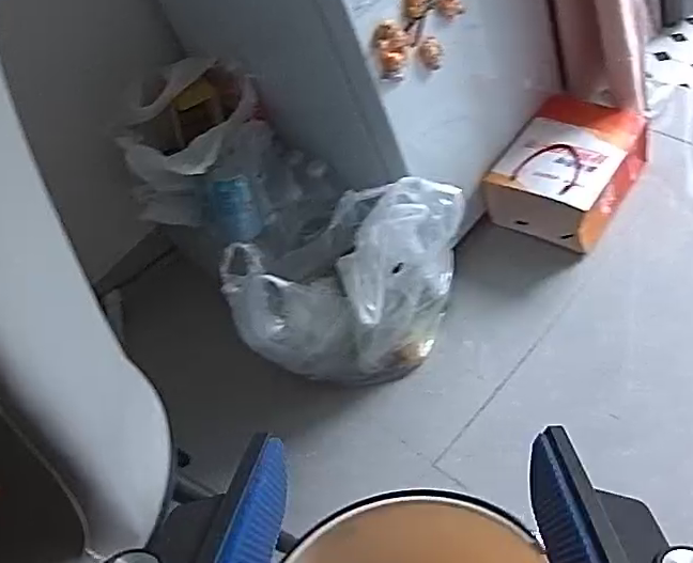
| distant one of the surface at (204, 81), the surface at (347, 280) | The surface at (204, 81). |
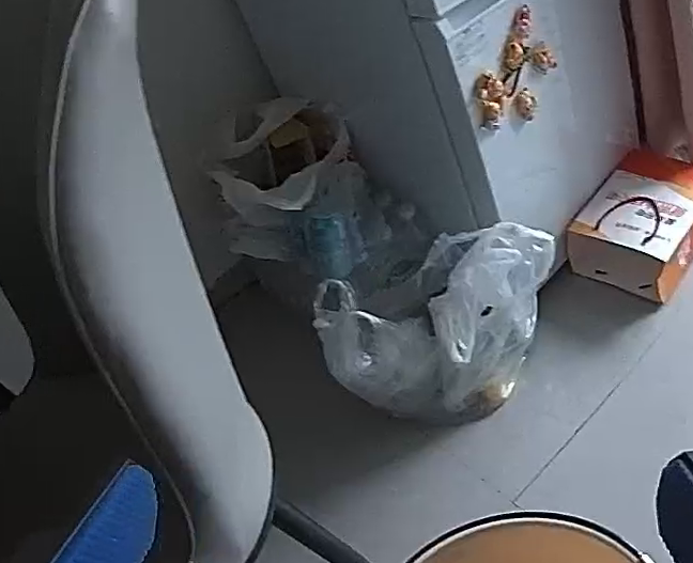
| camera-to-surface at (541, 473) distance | 933 mm. |
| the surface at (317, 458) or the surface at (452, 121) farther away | The surface at (317, 458). |
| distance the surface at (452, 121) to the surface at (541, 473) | 543 mm. |
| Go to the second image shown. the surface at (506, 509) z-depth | 915 mm. |
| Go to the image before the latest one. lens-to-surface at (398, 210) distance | 899 mm. |
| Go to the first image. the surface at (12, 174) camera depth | 426 mm. |
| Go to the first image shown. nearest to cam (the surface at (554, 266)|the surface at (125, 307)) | The surface at (554, 266). |
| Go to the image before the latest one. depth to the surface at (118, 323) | 1317 mm. |
